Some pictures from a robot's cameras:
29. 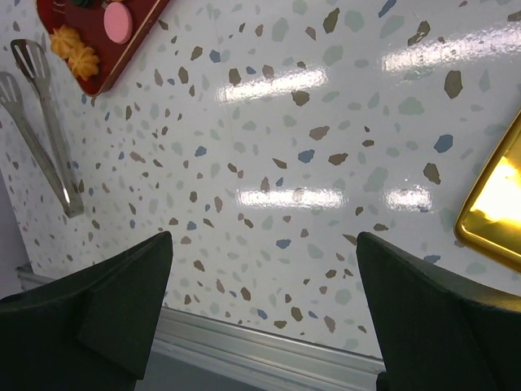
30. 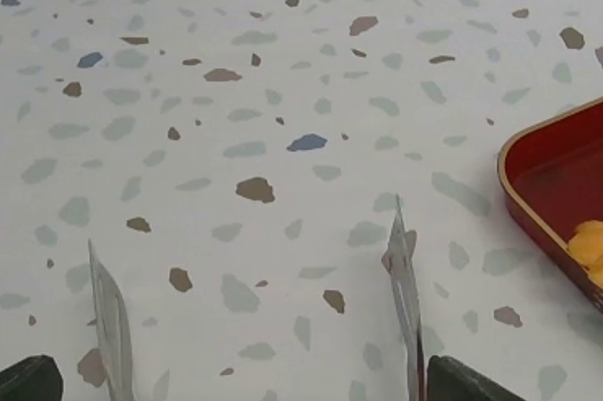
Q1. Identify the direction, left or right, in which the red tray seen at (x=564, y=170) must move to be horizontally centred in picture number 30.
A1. left

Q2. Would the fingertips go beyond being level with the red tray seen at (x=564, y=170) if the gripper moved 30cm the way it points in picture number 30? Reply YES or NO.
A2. YES

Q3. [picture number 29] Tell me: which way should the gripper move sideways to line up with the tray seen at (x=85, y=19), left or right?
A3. left

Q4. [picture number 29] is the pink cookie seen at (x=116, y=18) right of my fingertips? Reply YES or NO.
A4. NO

